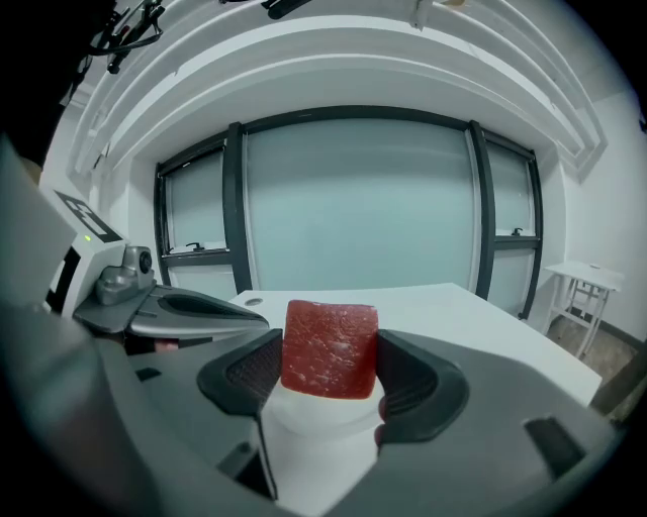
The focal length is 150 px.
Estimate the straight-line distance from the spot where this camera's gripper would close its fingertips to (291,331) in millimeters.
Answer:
20

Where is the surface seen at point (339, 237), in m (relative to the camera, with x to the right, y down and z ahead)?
(0.068, -0.115, 0.881)

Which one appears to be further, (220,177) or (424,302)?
(220,177)

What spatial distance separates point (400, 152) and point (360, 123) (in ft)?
0.991

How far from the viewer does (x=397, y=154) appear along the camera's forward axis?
0.764 meters

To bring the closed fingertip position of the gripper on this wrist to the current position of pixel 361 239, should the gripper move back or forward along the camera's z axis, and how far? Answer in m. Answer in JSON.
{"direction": "forward", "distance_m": 0.769}

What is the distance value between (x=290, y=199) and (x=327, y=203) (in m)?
0.217

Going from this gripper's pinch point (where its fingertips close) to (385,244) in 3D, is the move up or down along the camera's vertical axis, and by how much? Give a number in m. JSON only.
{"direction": "up", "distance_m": 0.129}

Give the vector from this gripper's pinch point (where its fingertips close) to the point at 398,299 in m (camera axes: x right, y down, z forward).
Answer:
(0.243, 0.086, 0.367)

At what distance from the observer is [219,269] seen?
941 millimetres

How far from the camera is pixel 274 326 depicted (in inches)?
14.45

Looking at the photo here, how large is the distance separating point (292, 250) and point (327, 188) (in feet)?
1.381

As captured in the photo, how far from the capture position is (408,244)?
861 mm

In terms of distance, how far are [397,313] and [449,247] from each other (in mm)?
779

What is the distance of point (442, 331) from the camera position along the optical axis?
292 mm

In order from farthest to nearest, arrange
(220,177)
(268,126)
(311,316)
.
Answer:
1. (220,177)
2. (268,126)
3. (311,316)

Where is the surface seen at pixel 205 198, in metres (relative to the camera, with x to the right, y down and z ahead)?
(-0.872, -0.425, 0.890)

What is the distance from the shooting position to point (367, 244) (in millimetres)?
878

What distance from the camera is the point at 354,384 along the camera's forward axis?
84 millimetres

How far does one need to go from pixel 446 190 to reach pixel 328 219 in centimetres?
77.7

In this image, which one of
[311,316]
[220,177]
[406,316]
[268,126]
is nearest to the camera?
[311,316]

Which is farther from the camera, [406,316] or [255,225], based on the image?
[255,225]

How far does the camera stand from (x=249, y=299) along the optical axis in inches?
20.71

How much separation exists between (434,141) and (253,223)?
1276mm

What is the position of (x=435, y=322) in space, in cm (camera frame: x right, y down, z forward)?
(27.7, 16.7, 32.9)

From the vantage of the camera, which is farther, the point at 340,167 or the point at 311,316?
the point at 340,167

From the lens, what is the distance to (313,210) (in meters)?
0.861
